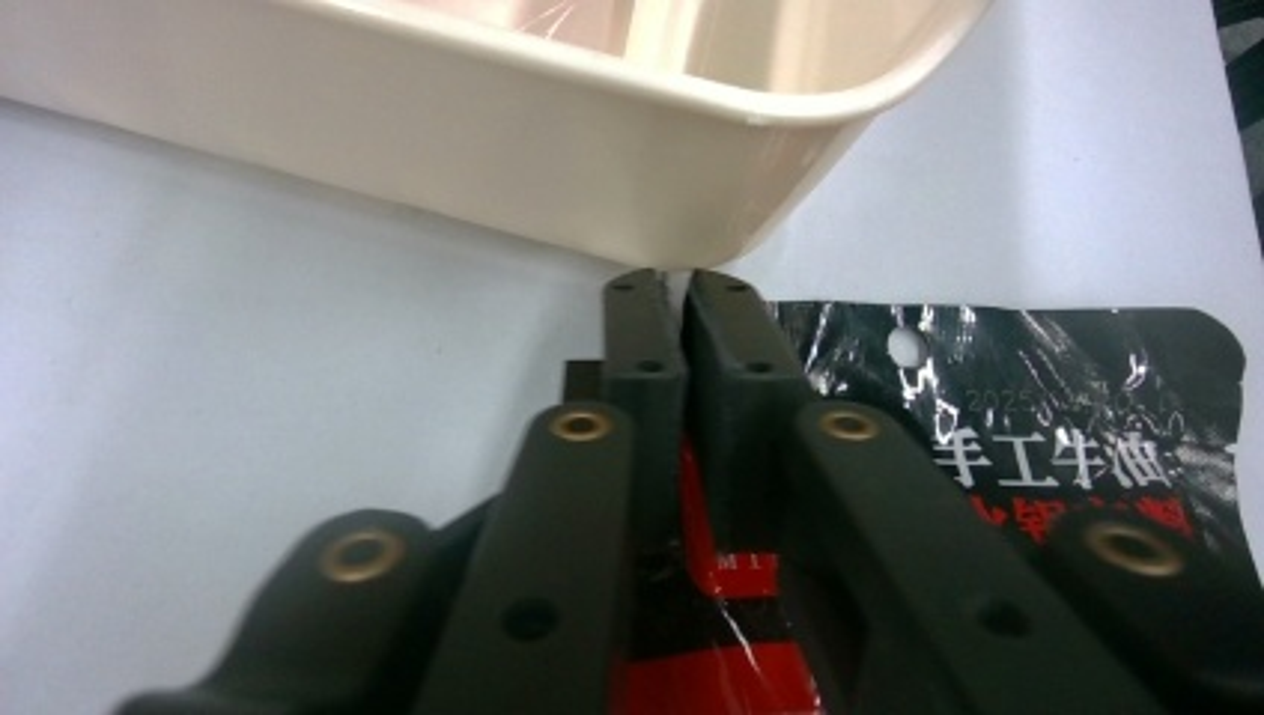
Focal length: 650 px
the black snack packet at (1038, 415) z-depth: 11 cm
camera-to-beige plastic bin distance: 7 cm
